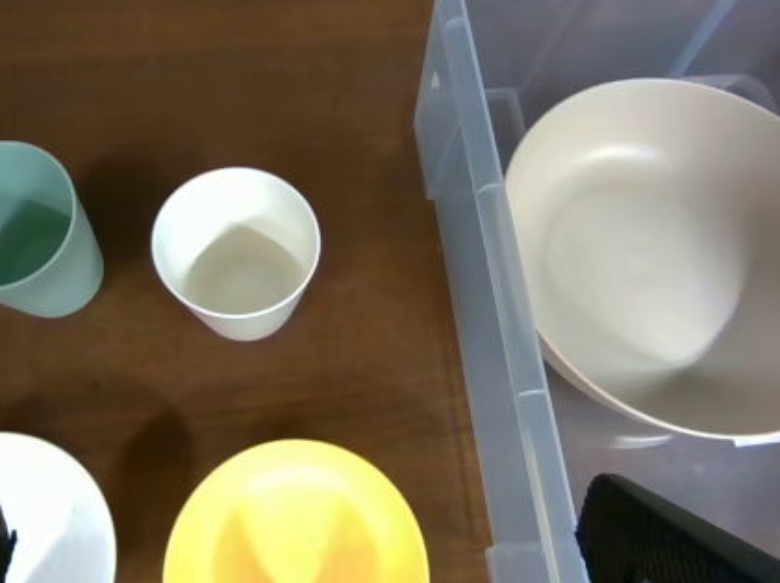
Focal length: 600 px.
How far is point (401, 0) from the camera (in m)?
0.433
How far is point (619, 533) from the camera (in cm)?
8.5
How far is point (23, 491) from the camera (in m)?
0.304
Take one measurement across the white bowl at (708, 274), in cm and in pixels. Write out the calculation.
Actual size ≈ 19.7 cm
Opposite edges: (665, 80), (744, 436)
Size in the image = √((744 − 665)² + (436 − 80)²) = 365 px
